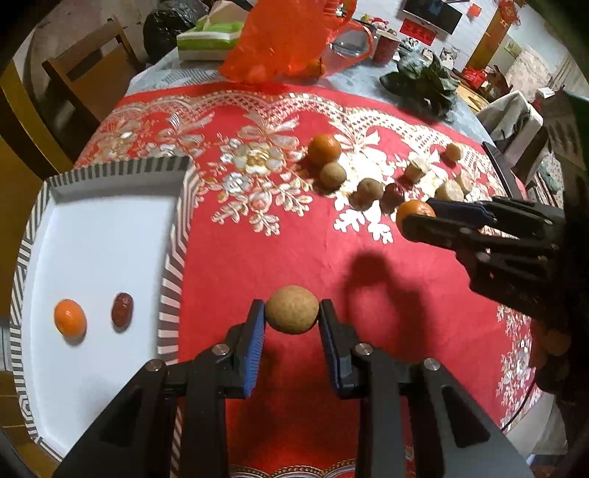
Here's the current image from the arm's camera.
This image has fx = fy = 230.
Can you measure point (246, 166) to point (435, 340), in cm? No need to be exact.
roughly 25 cm

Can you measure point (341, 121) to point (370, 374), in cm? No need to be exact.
roughly 28 cm

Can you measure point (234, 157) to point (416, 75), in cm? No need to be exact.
roughly 36 cm

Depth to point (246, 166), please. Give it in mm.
Around 208 mm.

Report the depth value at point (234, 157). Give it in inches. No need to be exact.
It's 8 in away.

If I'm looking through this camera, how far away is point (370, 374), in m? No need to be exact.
0.06 m from the camera.

